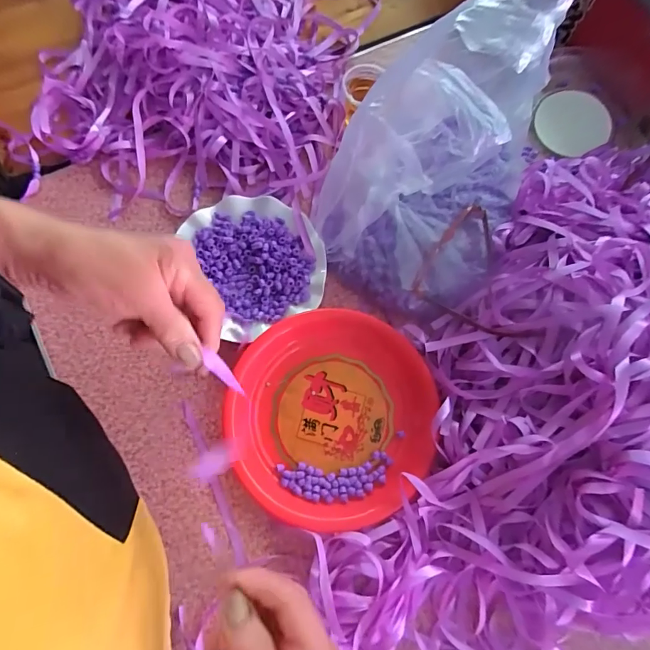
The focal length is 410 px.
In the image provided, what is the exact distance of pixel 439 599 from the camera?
1.384ft

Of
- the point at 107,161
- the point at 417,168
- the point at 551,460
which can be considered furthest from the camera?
the point at 107,161

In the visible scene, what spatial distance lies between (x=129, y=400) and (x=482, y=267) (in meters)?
0.442

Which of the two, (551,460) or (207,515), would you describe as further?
(207,515)

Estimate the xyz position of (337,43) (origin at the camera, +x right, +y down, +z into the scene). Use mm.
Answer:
(19, -431, 633)

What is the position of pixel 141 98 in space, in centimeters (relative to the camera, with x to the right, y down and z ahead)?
(-24.1, -29.7, 54.4)

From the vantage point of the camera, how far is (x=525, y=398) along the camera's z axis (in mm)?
430

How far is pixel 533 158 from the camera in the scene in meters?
0.568

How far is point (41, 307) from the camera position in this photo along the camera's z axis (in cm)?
49.9

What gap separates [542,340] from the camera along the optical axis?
0.427 meters

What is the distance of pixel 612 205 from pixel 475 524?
0.398 metres

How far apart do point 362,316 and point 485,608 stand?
32.1 cm

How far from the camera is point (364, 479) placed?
1.483 ft

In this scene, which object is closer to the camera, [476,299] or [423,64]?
[423,64]

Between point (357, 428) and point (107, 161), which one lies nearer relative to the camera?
point (357, 428)

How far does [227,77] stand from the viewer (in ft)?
1.794

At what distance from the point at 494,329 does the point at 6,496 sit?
42.5cm

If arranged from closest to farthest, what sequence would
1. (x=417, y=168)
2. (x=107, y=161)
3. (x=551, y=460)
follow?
(x=551, y=460)
(x=417, y=168)
(x=107, y=161)

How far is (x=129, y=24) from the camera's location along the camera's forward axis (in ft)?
1.792

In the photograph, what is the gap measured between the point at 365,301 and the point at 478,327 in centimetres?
13.7

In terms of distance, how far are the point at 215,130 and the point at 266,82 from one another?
0.104 metres

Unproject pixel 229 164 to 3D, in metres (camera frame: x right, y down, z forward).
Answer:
(-0.125, -0.210, 0.544)

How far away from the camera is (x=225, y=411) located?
18.48 inches
